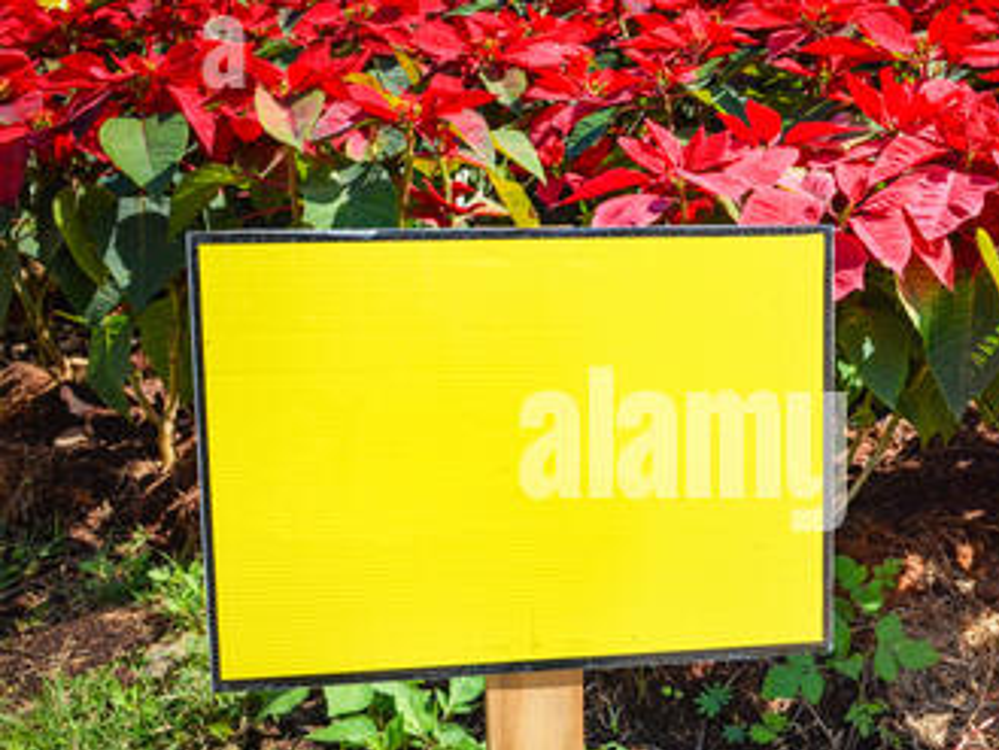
Relative to the camera, the green leaf at [964, 338] sits at a depth of five feet.
Looking at the spot at [329, 296] and the spot at [581, 101], the camera sits closer to the spot at [329, 296].
In this image, the depth of the wooden sign post at [511, 472] is roughly four feet.
Seen from the camera, the spot at [900, 211] lies at a depth of five feet.
The camera is separated from the spot at [678, 630] by four feet.
